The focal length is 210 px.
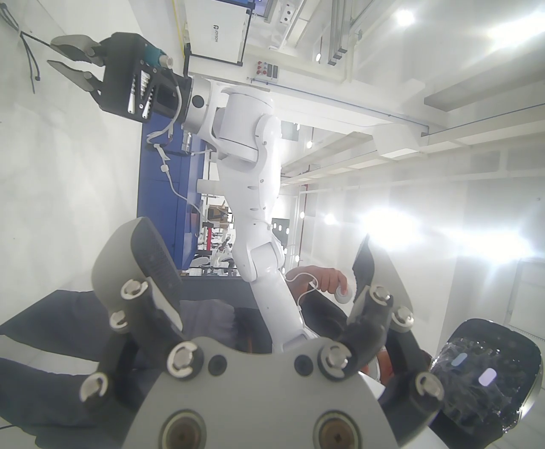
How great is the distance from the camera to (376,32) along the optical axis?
3.79 m

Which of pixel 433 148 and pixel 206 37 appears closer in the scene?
pixel 206 37

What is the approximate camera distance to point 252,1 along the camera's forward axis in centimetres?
267.4

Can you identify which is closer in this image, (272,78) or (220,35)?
(220,35)

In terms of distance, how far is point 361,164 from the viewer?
5570 millimetres

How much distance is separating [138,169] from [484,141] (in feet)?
18.67

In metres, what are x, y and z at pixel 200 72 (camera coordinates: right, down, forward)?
(-1.250, -2.937, 3.818)

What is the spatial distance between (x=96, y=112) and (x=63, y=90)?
9.6 centimetres

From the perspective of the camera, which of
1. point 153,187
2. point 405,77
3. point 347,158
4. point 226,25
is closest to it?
point 153,187

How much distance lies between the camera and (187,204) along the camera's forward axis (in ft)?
2.56

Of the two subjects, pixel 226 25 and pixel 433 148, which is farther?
pixel 433 148

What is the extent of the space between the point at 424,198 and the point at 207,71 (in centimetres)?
533.8

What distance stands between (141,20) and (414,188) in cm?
564.9

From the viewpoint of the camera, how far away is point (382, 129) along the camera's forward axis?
177.59 inches

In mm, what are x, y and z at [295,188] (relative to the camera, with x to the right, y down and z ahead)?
(1242, -1421, 8221)

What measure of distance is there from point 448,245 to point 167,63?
216.95 inches

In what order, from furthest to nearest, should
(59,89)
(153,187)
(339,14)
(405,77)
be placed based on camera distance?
(405,77) → (339,14) → (153,187) → (59,89)

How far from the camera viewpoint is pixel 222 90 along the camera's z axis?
28.2 cm

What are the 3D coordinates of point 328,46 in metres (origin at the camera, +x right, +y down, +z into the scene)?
(1.368, -3.855, 4.215)

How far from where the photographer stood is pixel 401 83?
420.8 centimetres

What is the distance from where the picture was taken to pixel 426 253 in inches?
172.17

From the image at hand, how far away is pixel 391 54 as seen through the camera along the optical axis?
3.97 meters

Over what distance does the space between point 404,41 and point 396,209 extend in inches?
138.48
